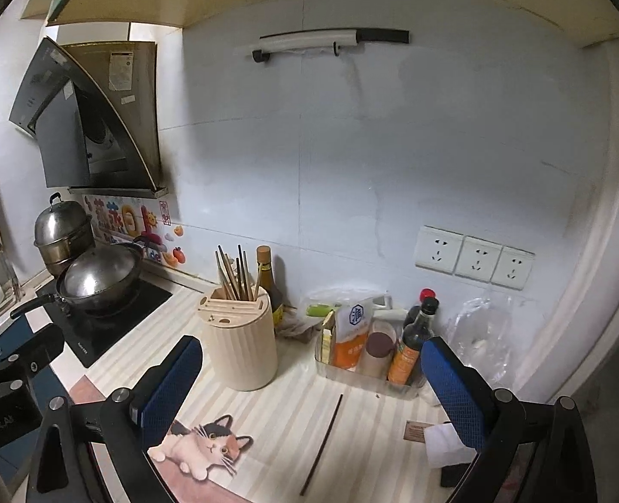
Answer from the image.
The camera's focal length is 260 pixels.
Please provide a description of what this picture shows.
The picture shows a kitchen counter with a utensil holder, a tray of condiments, a cat-decorated mat and cookware on a black cooktop beneath a range hood, with dark gripper fingers in the foreground.
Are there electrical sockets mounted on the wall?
Yes, there are electrical sockets mounted on the wall.
what is the distance from camera to the condiment tray seen at (326, 368) minus the distance to the cream utensil holder seen at (240, 340)
approximately 4.0 in
Give the depth of point (330, 254) relative to the camera.
approximately 23.1 in
Can you tell if the point seen at (269, 425) is closer to the camera than point (196, 237)? True or false?
true
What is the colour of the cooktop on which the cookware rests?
The cooktop is black.
please estimate depth for point (133, 248)
approximately 29.7 in
